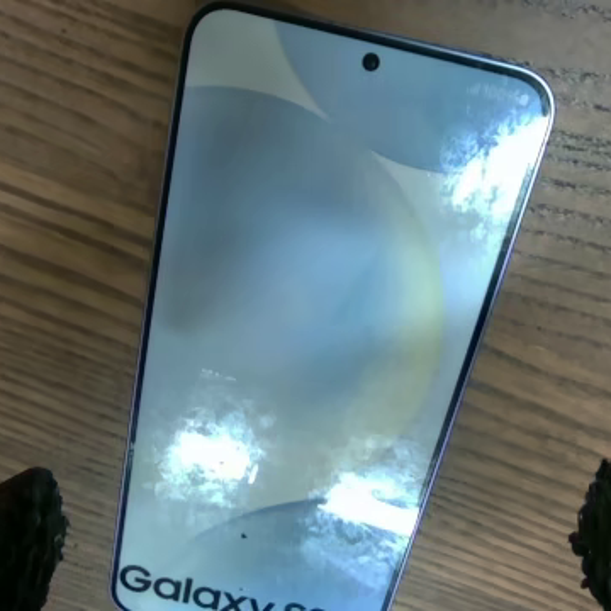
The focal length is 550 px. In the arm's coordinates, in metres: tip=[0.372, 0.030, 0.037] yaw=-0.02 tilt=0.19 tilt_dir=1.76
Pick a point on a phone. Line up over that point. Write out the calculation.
Phone: pixel (358, 138)
Going straight down, the gripper lands at: (334, 411)
Error right in the picture ≈ 0.005 m
Error up in the picture ≈ 0.061 m
Picture right, in the arm's axes = (cos(yaw), sin(yaw)) = (cos(-0.02), sin(-0.02)) = (1.000, -0.020)
Picture up, in the arm's axes = (-sin(yaw), cos(yaw)) = (0.020, 1.000)
Move = error right · picture right + error up · picture up = 0.005 · (1.000, -0.020) + 0.061 · (0.020, 1.000) = (0.006, 0.061) m
Target = tip + move = (0.372, 0.030) + (0.006, 0.061) = (0.378, 0.091) m
Distance to move = √(0.006² + 0.061²) = 0.061 m
Lined up to begin with (within 0.02 m)? 0.061 ≥ 0.02, so no
